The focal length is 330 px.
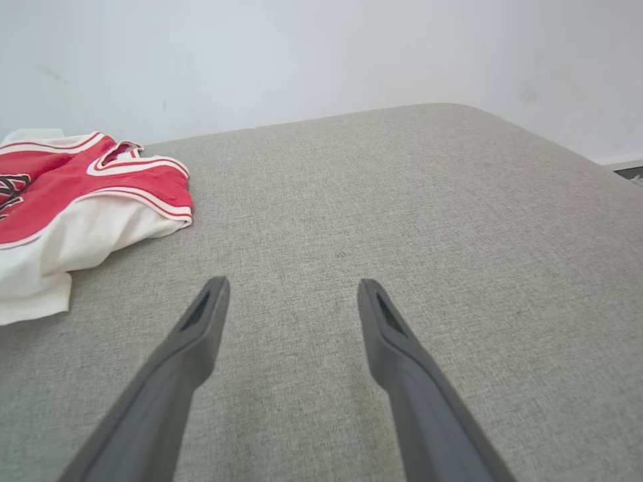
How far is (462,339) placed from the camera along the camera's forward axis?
0.164 meters

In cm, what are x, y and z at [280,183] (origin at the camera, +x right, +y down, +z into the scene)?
(-3.4, -4.6, 26.5)

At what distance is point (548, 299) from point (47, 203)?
301 mm

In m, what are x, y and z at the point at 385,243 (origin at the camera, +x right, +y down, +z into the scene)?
(0.039, 0.002, 0.210)

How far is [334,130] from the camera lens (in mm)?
368

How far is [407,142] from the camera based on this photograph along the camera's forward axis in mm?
329

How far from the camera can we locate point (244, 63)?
0.538 metres

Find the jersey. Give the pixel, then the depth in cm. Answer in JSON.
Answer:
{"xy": [17, 221], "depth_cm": 17.7}

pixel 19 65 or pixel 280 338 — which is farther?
pixel 19 65

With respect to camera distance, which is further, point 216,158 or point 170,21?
point 170,21

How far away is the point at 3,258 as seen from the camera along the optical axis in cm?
14.8

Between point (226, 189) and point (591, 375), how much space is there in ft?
0.814

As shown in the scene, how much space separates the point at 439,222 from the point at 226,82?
47.9 centimetres

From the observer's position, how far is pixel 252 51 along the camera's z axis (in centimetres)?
53.0

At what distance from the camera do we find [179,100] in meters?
0.545

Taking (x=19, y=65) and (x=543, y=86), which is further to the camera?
(x=543, y=86)

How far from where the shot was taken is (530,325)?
0.557 feet

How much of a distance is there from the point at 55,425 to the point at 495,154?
14.23 inches
